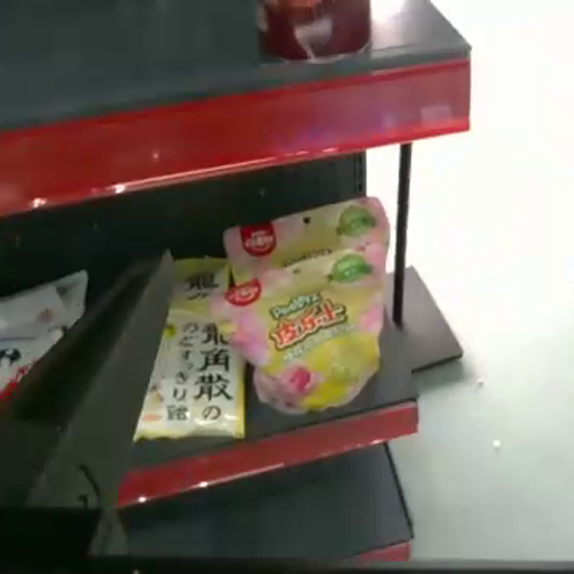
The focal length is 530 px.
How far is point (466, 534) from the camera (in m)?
1.006
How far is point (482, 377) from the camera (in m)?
1.200
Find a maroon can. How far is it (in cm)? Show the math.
Pixel: (311, 29)
Edges: (259, 30), (370, 30)
Size in the image = 370 - 259 = 111 px
True size: about 6.1 cm
Depth = focal length * true size / size in the image = 530 * 6.1 / 111 = 29.1 cm
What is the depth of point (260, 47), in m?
0.301
